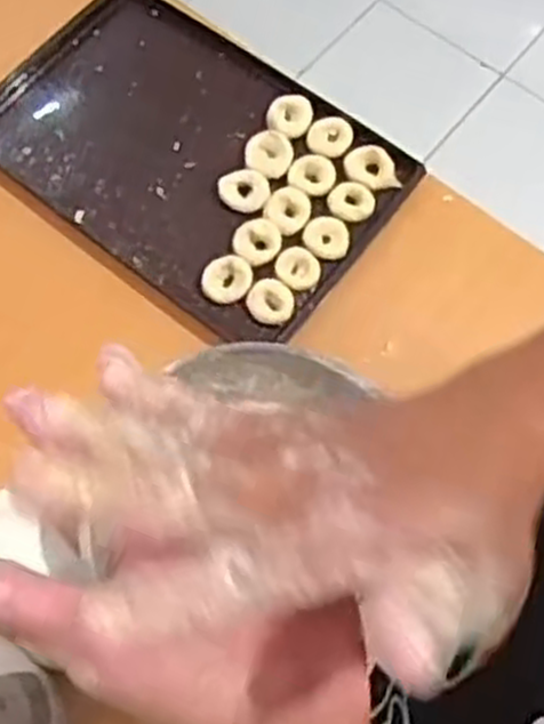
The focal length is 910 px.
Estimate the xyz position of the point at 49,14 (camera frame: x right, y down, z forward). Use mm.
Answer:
(-216, -339, 840)

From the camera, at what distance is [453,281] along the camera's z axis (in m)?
0.780

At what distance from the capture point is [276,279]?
0.754m

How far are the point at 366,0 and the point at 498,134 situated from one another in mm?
364

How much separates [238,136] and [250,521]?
58.6cm

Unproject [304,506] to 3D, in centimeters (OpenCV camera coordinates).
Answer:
(1.0, 4.4, 29.1)

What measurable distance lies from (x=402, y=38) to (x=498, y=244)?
1086 millimetres

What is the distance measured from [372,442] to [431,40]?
1.575 meters

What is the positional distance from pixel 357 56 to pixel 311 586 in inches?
65.13

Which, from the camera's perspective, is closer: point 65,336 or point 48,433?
point 48,433

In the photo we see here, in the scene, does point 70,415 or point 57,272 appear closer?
point 70,415

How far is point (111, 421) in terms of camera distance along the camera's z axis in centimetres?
29.7

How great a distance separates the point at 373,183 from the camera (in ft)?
2.596

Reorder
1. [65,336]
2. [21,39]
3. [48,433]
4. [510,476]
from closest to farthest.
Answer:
[48,433]
[510,476]
[65,336]
[21,39]

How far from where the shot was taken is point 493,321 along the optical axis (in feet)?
2.530

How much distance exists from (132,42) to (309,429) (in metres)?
0.628

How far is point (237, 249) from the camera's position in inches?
30.15

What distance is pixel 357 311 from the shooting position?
0.761 m

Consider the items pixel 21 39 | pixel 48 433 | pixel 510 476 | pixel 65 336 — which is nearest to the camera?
pixel 48 433

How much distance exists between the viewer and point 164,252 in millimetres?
772

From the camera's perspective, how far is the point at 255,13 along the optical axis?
1862 mm

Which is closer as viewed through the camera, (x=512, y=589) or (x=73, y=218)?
(x=512, y=589)

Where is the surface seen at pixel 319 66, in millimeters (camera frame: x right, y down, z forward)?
(98, -602, 1805)
